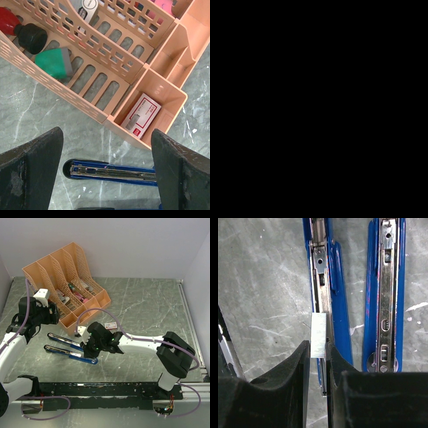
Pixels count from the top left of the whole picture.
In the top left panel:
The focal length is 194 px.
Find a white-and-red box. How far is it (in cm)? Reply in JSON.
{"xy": [141, 114], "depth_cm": 30.6}
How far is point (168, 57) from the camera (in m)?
0.33
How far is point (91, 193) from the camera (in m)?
0.29
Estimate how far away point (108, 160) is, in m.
0.30
